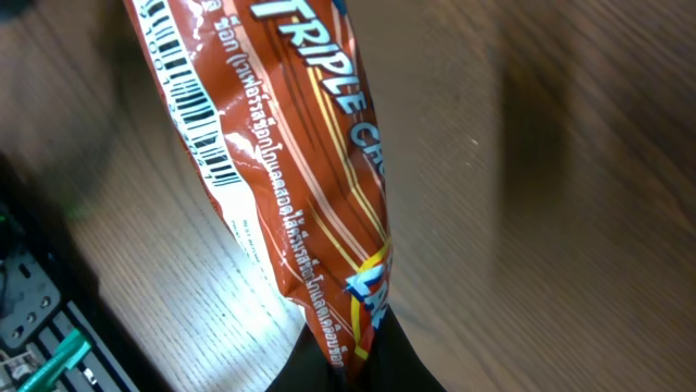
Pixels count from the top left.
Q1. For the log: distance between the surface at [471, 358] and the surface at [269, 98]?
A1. I'd say 0.278 metres.

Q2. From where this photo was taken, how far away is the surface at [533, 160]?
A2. Roughly 0.267 metres from the viewpoint.

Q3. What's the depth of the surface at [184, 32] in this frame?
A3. The depth is 0.046 metres.

